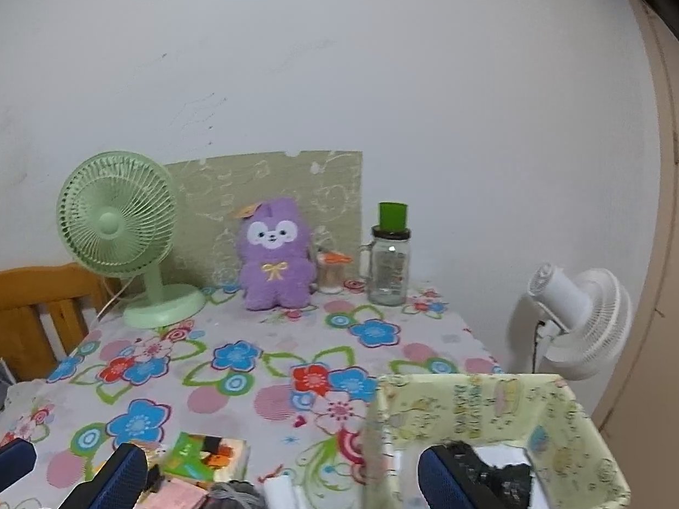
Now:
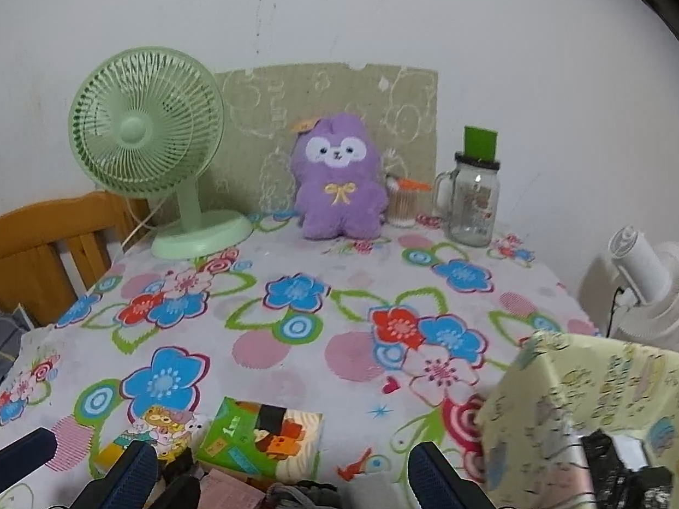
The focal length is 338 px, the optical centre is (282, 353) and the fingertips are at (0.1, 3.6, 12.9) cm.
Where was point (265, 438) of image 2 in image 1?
[207, 456]
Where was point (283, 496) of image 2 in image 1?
[217, 488]
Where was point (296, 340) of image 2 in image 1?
[233, 393]
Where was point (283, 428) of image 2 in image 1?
[219, 450]
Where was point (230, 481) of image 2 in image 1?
[184, 484]
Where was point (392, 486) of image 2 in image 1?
[295, 487]
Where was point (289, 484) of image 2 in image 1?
[221, 482]
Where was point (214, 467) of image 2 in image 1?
[174, 476]
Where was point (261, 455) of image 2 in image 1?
[204, 466]
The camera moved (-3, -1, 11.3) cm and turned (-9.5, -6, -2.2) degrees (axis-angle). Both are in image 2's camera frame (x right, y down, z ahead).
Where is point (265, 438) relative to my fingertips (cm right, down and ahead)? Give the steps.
Same point in image 1: (207, 456)
Lens distortion: too large to triangulate
Estimated depth ~ 20.9 cm
Right of the camera ~ -1.1 cm
Down from the camera ~ 5.4 cm
From the fingertips = (right, down, depth) - fingertips = (-1.1, 5.4, 20.9) - (0.1, 3.6, 12.9) = (-1.2, 1.8, 8.0) cm
Between the fingers? no
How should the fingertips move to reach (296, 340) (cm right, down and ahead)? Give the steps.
Same point in image 1: (233, 393)
Lens distortion: small
Corrected for the turn = (233, 393) rotated by (9.5, 6, 2.2) degrees = (269, 335)
Parallax in x = 269 - 296 = -27 px
Pixels from centre = 269 - 282 = -13 px
Depth = (focal length * move right - pixels from centre * move ahead) / parallax = (338 * (-3) - (-13) * 11.3) / (-27) = (-1014 - (-146.9)) / (-27) = -867.1 / (-27) = 32.1 cm
Right of the camera = (x - centre x) * depth / focal length = (296 - 282) * 32.1 / 338 = 1.3 cm
Down from the camera = (y - centre y) * depth / focal length = (340 - 353) * 32.1 / 338 = -1.2 cm
From the fingertips = (right, down, depth) - fingertips = (1.3, -1.2, 32.1) - (0.1, 3.6, 12.9) = (1.2, -4.8, 19.2) cm
Between the fingers? no
